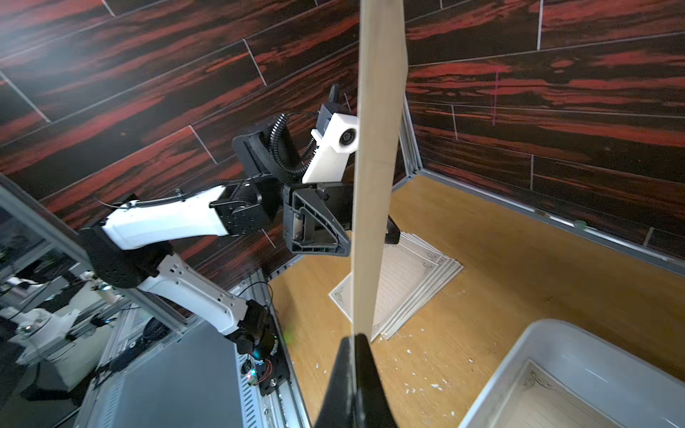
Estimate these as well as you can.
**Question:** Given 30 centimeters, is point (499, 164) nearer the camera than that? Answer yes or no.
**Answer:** no

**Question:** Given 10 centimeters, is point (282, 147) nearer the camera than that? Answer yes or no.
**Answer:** no

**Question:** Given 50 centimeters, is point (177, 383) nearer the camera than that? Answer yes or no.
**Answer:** no

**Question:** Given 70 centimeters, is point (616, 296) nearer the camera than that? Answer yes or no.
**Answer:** yes

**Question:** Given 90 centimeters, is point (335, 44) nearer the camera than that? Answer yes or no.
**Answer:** yes

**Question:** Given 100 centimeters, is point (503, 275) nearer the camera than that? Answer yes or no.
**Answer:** yes

